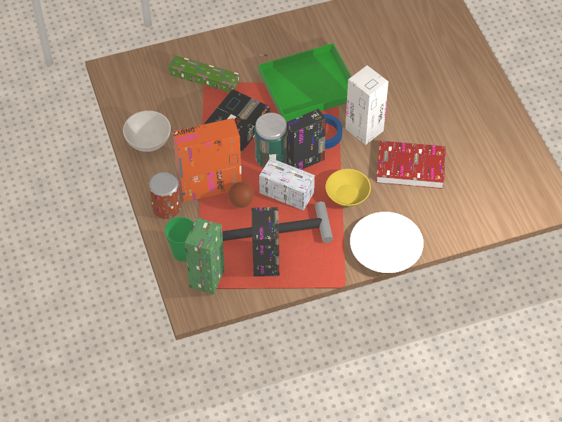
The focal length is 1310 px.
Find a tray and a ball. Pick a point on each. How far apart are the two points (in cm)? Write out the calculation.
Tray: pixel (306, 81), depth ≈ 361.6 cm
Ball: pixel (241, 195), depth ≈ 332.7 cm
Offset across the image ≈ 35.9 cm
Depth offset = 361.6 − 332.7 = 28.9 cm
Straight-line distance = √(offset across the image² + depth offset²) = √(35.9² + 28.9²) = 46.1 cm
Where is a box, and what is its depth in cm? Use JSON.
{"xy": [204, 255], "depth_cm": 309.2}
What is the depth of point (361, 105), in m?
3.39
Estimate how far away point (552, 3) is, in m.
4.75
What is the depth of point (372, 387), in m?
3.86
